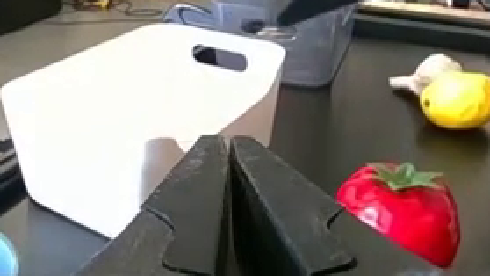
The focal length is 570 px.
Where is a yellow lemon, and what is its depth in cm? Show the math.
Position in the image: (462, 95)
Opposite edges: (461, 72), (461, 129)
Size in pixels = 129 - 72 = 57 px
Physical size ≈ 4.7 cm
Distance = focal length · physical size / size in pixels = 570 · 4.7 / 57 = 47.0 cm
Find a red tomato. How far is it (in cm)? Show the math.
Position in the image: (392, 194)
Opposite edges: (357, 172), (459, 234)
Size in pixels = √((459 - 357)² + (234 - 172)²) = 119 px
Physical size ≈ 6.4 cm
Distance = focal length · physical size / size in pixels = 570 · 6.4 / 119 = 30.7 cm
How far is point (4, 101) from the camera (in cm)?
38.4
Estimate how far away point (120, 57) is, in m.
0.48
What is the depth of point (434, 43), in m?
0.69
